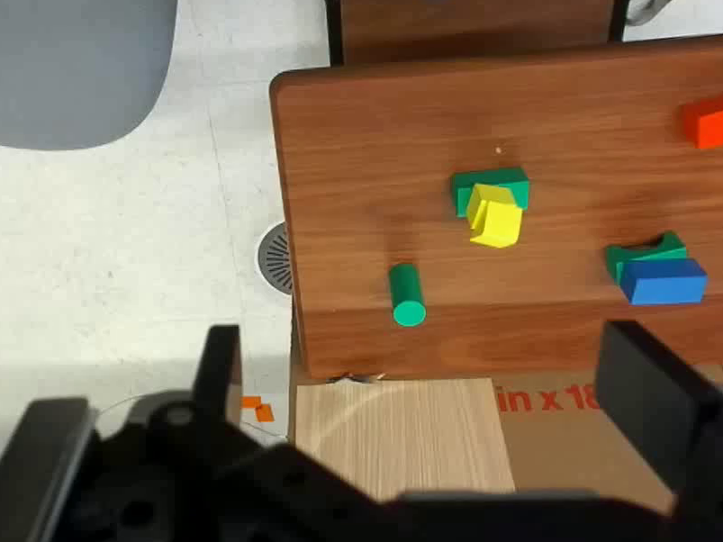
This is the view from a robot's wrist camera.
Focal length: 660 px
Q: Which one is closer to the lens, the spot at <28, 105> or the spot at <608, 203>, in this image?
A: spot at <608, 203>
Q: Now find how far the spot at <202, 260> is from the spot at <368, 125>. (Unit: centimeters)
A: 110.3
Q: Which is further off, the spot at <488, 534> or the spot at <607, 35>?
A: spot at <607, 35>
Q: the spot at <368, 125> or the spot at <202, 260> nearer to camera
A: spot at <368, 125>
Q: More than 46 cm between the camera and the spot at <423, 223>?
A: yes
